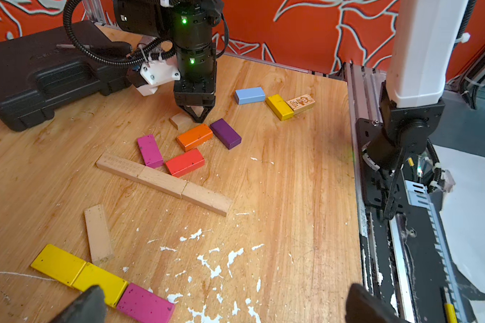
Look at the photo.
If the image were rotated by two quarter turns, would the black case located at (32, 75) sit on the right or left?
Right
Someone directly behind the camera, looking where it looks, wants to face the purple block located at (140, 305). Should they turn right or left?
Left
